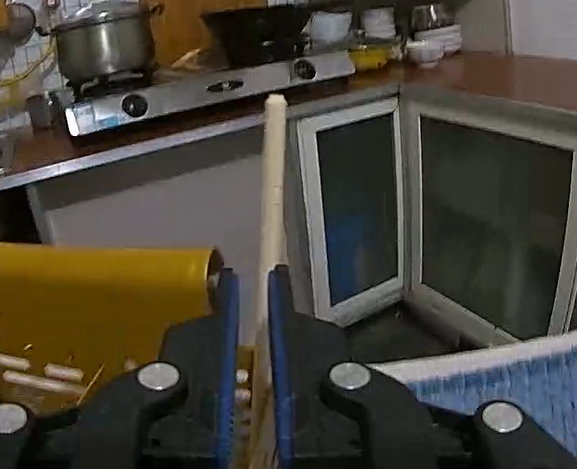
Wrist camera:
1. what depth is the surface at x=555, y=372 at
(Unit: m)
0.299 m, roughly.
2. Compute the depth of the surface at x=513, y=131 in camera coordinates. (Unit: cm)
About 94.0 cm from the camera.
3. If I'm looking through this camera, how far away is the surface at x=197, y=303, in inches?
Close to 6.6 in.
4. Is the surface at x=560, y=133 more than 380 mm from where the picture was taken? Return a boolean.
true
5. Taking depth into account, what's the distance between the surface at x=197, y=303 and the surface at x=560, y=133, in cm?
Somewhere around 89.4 cm.
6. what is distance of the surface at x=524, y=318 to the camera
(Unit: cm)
It's roughly 110.4 cm from the lens.
